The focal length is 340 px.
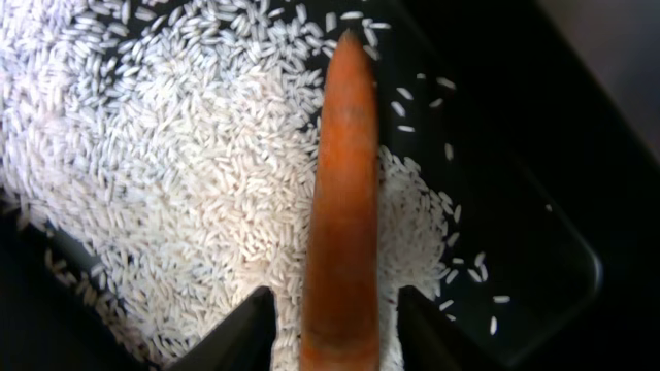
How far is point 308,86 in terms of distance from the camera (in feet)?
0.41

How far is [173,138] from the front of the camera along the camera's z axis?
12.4 centimetres

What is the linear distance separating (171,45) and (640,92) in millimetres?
183

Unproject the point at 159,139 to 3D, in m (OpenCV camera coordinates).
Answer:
(-0.064, -0.017, 0.124)

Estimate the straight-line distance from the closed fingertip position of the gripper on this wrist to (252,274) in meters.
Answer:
0.04

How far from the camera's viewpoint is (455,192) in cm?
13.1

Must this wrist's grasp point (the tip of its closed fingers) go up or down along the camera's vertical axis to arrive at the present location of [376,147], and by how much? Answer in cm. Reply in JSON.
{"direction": "up", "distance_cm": 4.7}

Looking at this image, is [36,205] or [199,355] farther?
[36,205]

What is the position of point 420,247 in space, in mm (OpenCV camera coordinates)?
(34, 24, 131)

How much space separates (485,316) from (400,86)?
0.10m

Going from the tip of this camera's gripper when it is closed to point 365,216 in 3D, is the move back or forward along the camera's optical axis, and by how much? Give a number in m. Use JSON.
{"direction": "forward", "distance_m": 0.018}

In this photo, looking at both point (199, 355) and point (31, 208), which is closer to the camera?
point (199, 355)

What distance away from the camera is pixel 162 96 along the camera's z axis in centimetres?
12.3

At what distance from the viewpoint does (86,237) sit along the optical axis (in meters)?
0.12

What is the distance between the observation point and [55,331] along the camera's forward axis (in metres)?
0.12

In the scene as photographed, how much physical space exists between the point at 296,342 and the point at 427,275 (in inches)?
2.28

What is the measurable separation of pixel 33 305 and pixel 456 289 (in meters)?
0.16

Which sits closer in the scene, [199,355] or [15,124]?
[199,355]

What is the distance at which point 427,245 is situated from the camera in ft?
0.43

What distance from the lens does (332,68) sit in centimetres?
12.1

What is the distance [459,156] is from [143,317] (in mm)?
137

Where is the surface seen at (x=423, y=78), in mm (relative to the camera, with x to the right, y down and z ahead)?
(35, -41, 128)

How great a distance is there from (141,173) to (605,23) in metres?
0.19

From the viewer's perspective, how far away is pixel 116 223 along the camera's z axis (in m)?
0.12

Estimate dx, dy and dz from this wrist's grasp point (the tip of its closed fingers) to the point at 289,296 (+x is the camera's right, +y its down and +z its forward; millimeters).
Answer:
(-16, 9, 34)
